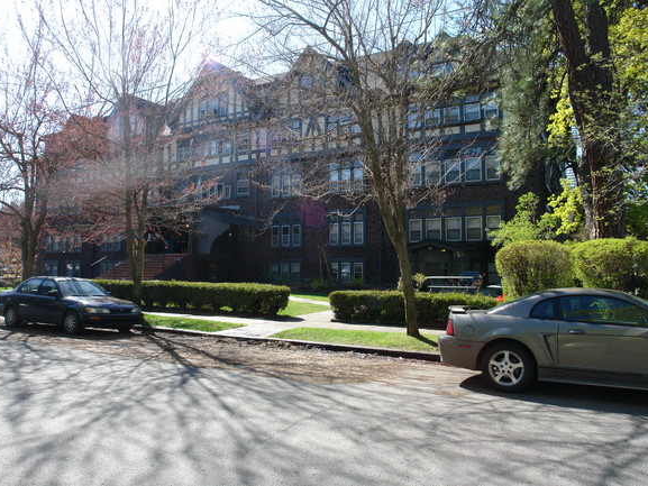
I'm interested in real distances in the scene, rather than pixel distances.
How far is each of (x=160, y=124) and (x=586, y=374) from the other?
45.2 feet

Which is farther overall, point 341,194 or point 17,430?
point 341,194

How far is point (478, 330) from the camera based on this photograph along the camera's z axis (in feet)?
21.8

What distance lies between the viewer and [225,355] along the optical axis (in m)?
9.25

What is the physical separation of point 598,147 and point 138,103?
1325cm

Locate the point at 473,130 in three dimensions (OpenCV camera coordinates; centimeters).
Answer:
(764, -574, 2376)

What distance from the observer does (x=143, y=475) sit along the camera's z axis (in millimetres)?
3574

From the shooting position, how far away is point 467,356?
263 inches

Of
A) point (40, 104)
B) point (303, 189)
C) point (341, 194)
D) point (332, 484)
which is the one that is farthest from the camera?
point (40, 104)

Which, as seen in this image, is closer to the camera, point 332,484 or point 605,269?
point 332,484

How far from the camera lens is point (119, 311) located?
12216mm

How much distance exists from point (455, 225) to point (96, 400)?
72.9 ft

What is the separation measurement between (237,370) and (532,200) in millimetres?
18162

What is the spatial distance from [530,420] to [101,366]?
646 centimetres

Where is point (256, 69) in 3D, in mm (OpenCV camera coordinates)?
(-1512, -3915, 10545)

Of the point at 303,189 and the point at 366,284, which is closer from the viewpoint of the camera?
the point at 303,189

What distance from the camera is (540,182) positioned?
77.3ft

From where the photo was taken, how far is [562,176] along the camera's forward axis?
1006 inches

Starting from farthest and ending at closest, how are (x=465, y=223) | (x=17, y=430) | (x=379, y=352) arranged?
(x=465, y=223) > (x=379, y=352) > (x=17, y=430)

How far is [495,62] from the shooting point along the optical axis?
12364 mm

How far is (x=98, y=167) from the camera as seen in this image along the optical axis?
15.2m

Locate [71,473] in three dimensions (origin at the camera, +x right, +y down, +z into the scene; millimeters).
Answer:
(-1937, 1766, 3622)

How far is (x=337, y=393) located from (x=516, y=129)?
11.2 meters
